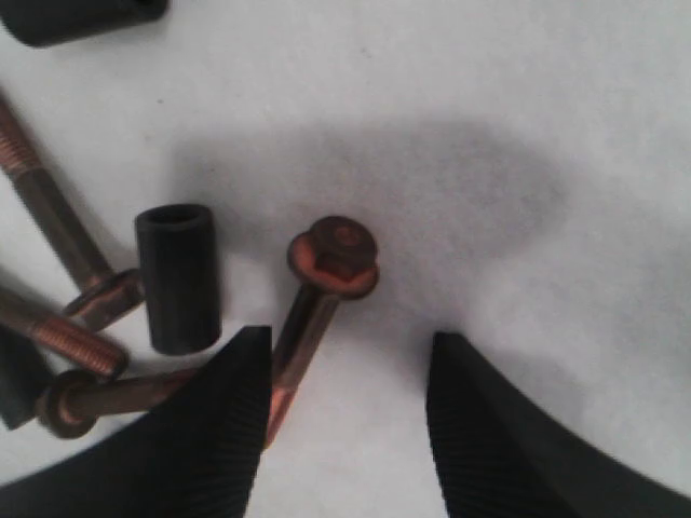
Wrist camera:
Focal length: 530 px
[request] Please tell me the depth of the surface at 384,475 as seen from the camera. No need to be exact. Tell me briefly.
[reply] Looks like 5in.
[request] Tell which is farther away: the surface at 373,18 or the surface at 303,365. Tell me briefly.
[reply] The surface at 303,365 is the farther one.
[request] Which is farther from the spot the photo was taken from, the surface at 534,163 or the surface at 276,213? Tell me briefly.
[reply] The surface at 276,213 is deeper.
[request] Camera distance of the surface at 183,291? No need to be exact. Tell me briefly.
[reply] Approximately 5in.
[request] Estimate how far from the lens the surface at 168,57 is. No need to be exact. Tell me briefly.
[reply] I'd estimate 4in.
